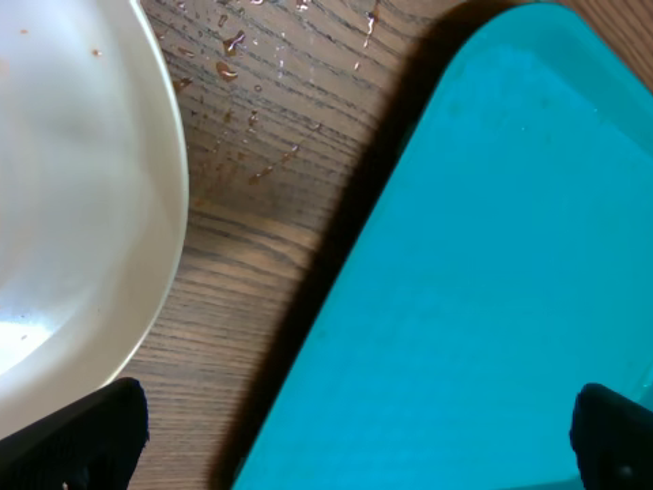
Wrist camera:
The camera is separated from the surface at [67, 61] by 12.5 cm.
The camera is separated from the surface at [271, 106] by 15.4 cm.
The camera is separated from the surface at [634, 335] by 34.7 cm.
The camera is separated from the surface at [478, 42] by 16.5 cm.
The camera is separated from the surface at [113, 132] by 13.5 cm.
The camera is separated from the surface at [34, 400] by 15.3 cm.
